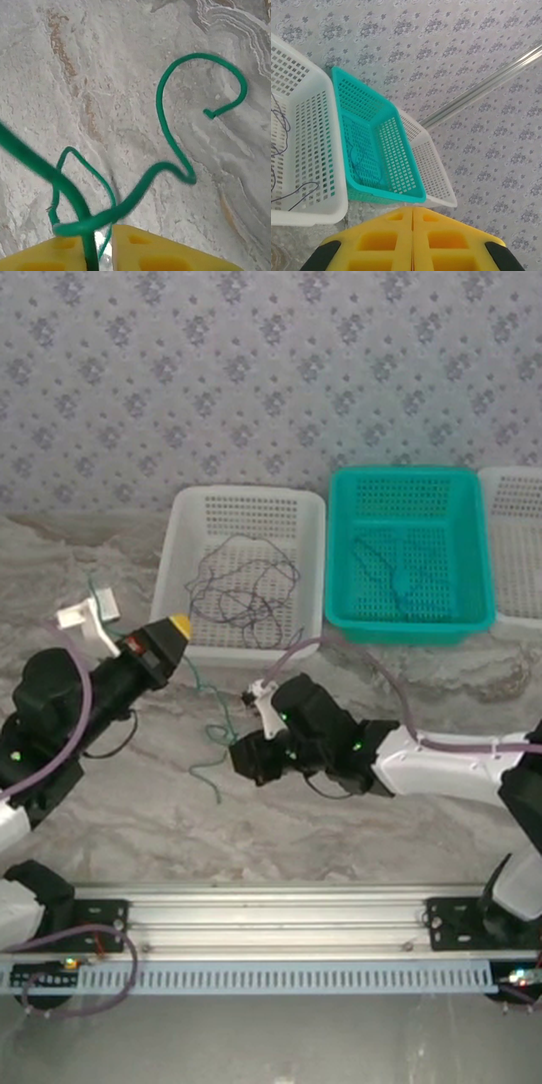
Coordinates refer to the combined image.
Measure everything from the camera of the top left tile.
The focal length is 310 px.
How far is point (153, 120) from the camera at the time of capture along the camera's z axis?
18.1 cm

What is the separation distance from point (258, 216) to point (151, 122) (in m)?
0.072

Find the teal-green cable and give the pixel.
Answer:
(159, 103)

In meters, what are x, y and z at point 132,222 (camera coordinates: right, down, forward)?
(-0.002, 0.048, 0.173)

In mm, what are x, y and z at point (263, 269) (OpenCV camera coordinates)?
(55, 58, 143)

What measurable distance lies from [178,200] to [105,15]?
0.440ft

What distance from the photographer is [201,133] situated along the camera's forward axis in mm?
167

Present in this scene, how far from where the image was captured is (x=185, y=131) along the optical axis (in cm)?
17.1

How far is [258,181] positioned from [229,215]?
2.1 centimetres

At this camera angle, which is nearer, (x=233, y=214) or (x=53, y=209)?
(x=233, y=214)

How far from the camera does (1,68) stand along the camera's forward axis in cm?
25.2

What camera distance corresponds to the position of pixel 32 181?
21.0 centimetres

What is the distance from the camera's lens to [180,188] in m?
0.166

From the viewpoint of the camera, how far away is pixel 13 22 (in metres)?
0.258

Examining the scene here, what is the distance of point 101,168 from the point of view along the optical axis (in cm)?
18.9

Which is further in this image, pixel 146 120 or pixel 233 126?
pixel 146 120

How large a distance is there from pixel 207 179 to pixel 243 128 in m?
0.031

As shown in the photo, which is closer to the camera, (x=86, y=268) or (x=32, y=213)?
(x=86, y=268)
